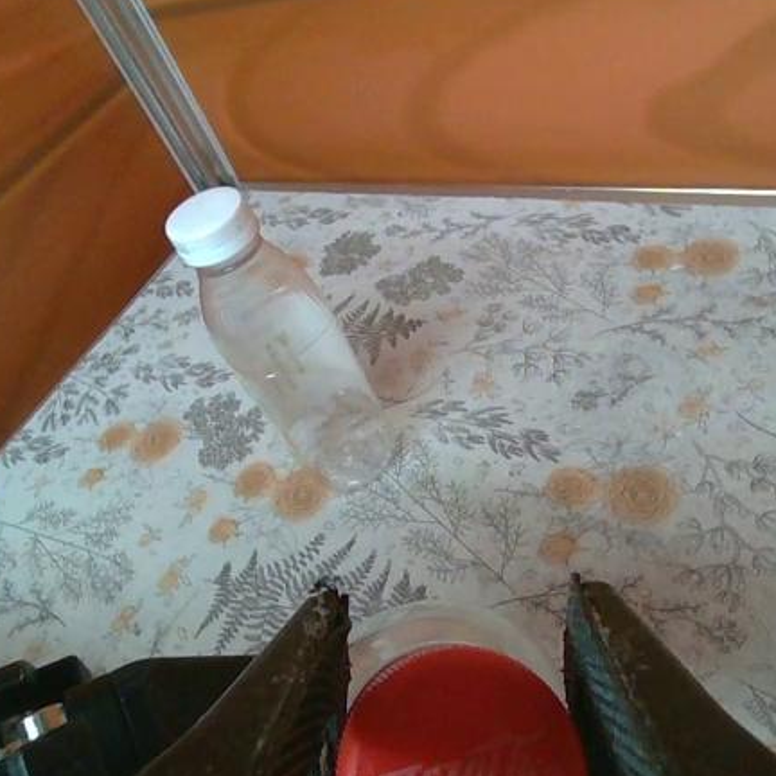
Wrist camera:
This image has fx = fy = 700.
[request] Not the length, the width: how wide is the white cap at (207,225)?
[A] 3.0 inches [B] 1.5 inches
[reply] B
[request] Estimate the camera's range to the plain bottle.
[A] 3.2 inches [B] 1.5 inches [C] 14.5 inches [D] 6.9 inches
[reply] C
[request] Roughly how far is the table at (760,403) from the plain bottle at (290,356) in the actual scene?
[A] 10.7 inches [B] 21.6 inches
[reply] A
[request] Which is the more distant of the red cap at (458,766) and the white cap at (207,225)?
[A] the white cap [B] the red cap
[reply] A
